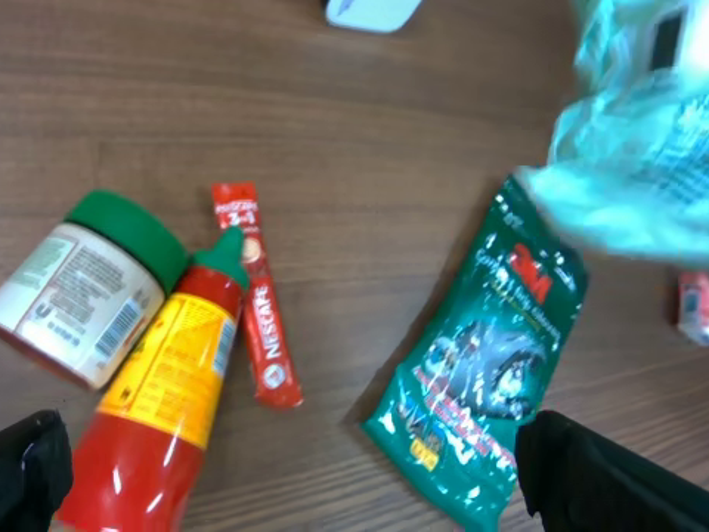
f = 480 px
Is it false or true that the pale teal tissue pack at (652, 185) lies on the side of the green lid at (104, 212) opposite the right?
False
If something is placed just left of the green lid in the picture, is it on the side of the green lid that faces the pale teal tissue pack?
No
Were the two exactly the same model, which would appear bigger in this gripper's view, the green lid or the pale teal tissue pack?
The pale teal tissue pack
